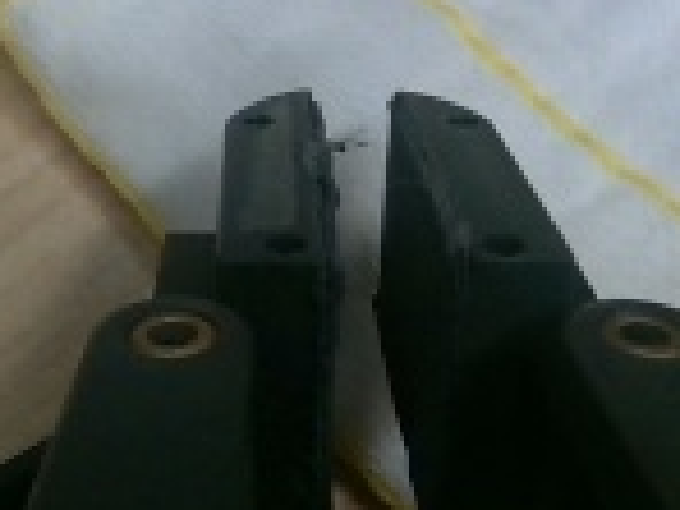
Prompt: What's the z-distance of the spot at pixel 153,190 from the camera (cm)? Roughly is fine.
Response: I'd say 12 cm.

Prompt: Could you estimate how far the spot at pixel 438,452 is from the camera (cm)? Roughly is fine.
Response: Depth: 8 cm.

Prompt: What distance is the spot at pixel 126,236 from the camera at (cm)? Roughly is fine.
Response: 12 cm.

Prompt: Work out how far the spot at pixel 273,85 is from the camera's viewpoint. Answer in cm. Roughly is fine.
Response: Estimated at 11 cm.

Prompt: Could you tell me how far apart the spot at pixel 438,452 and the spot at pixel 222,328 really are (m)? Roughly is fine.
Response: Best guess: 0.02 m.

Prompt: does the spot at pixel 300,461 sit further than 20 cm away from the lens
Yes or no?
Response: no

